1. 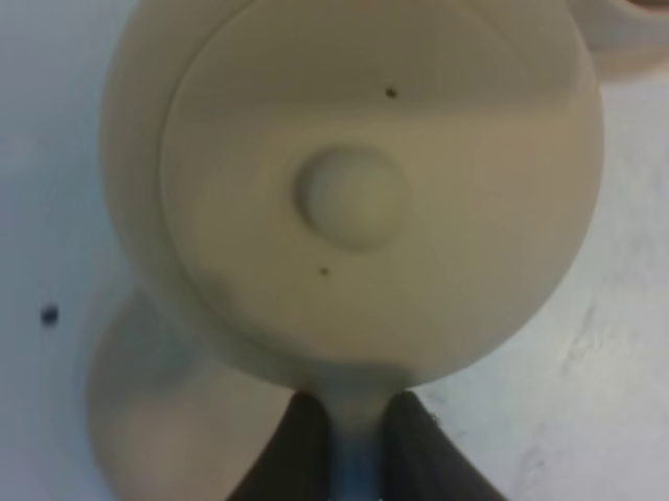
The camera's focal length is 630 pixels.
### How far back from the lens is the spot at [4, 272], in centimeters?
23.7 centimetres

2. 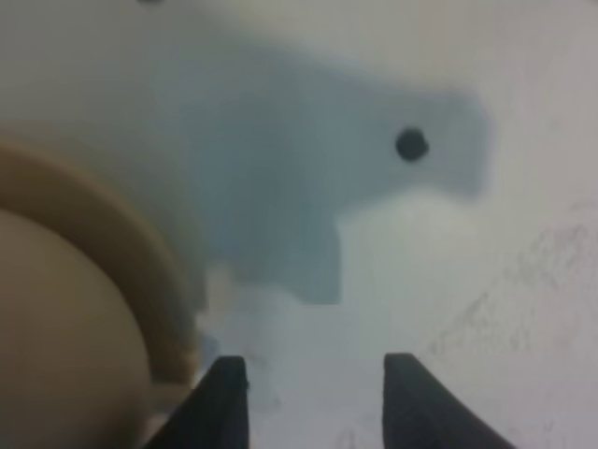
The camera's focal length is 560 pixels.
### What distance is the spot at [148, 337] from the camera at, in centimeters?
15.6 centimetres

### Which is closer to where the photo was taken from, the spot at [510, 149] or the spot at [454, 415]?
The spot at [454, 415]

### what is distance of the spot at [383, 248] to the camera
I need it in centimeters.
15.3 centimetres

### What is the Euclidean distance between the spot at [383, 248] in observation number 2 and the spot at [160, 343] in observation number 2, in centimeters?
6.7 centimetres

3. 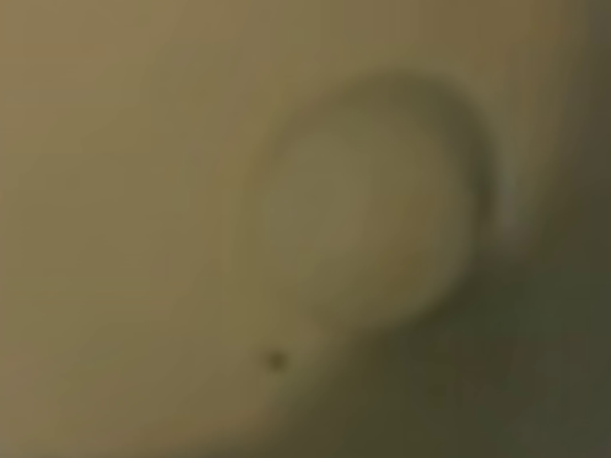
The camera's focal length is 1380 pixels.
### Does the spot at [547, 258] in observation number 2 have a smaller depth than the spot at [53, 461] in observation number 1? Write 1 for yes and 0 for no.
1

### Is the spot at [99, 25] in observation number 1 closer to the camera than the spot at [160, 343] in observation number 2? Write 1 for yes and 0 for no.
0

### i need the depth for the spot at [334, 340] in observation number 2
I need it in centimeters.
16.3 centimetres

